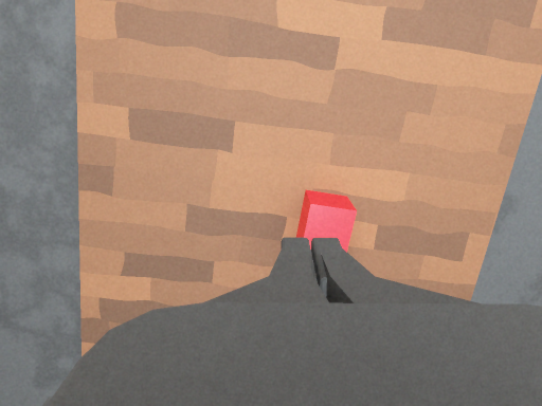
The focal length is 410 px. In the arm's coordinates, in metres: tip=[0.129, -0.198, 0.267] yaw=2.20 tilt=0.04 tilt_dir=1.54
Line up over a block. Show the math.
Block: pixel (326, 217)
Spot straight below the gripper: (279, 141)
Gap right in the image ~ 0.035 m
Gap up in the image ~ -0.053 m
Image right, in the arm's axes = (cos(yaw), sin(yaw)) = (cos(2.20), sin(2.20)) = (-0.589, 0.808)
Image up, in the arm's axes = (-sin(yaw), cos(yaw)) = (-0.808, -0.589)
Move = gap right * image right + gap up * image up = 0.035 * (-0.589, 0.808) + (-0.053) * (-0.808, -0.589) = (0.022, 0.059) m
Target = tip + move = (0.129, -0.198) + (0.022, 0.059) = (0.151, -0.139) m
Distance to move = sqrt(0.022**2 + 0.059**2) = 0.063 m
Lined up before moving (within 0.02 m)? 0.063 >= 0.02, so no
